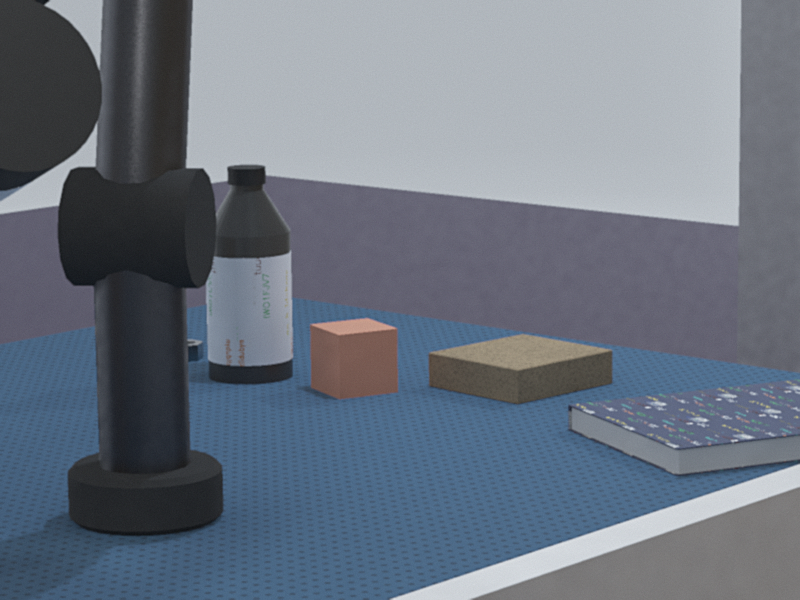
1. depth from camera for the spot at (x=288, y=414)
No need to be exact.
approximately 1.9m
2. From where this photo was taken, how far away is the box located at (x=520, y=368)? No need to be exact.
approximately 2.0m
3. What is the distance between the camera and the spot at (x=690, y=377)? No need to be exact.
approximately 2.1m
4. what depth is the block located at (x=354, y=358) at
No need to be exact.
approximately 2.0m
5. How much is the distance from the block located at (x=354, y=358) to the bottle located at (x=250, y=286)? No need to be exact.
approximately 0.1m
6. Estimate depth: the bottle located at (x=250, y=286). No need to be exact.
approximately 2.0m
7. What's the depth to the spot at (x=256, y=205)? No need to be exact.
approximately 2.0m
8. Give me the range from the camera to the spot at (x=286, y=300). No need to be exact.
approximately 2.1m
